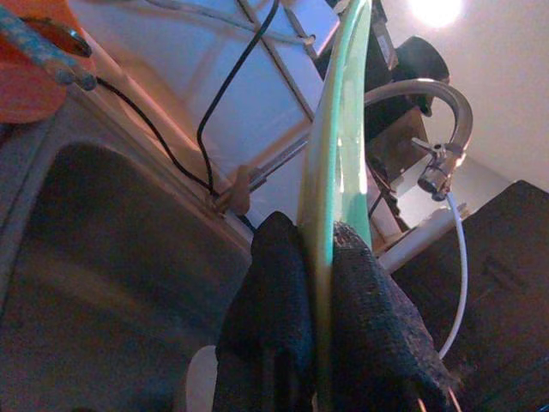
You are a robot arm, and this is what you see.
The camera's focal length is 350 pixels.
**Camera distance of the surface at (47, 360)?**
37.1 cm

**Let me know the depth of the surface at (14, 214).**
19.4 cm

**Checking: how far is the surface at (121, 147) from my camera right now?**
38.1 cm

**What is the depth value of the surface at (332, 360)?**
6.5 cm

